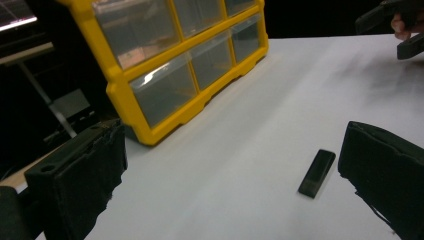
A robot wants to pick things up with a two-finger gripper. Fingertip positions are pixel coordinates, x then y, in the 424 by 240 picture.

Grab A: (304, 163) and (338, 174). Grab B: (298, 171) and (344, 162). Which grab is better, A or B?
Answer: A

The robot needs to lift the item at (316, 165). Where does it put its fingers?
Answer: [[299, 166], [339, 180]]

